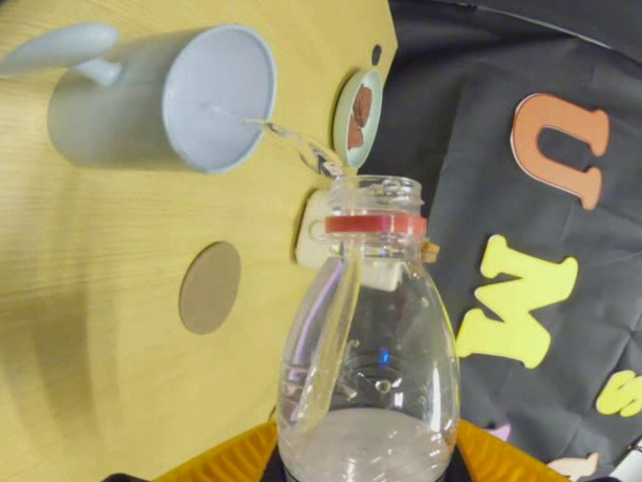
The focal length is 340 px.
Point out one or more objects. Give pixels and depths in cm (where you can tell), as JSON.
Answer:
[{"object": "cup", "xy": [162, 98]}, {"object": "brown round coaster", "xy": [210, 287], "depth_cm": 37.9}, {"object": "bottle", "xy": [367, 359], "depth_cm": 9.0}]

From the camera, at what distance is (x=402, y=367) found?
89 millimetres

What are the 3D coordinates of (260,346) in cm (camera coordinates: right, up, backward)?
(-10.6, -20.0, -55.3)

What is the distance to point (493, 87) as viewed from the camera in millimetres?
734

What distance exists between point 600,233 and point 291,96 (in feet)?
2.82

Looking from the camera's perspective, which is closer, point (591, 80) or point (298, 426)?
point (298, 426)

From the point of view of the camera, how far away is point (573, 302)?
0.73 meters

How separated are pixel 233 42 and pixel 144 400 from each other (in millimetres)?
369

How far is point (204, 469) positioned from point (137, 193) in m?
0.23

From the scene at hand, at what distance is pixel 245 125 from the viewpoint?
6.52 inches

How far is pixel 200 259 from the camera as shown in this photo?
0.35 meters

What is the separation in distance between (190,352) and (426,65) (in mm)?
891

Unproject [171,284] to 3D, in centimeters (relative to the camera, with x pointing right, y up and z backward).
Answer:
(-14.9, -4.3, -31.6)

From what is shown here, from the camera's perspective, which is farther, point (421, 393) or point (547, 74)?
point (547, 74)

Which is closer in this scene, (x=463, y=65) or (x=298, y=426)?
(x=298, y=426)

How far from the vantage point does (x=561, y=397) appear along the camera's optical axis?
2.444 feet

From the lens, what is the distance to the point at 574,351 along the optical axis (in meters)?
0.74

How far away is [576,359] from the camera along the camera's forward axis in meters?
0.73
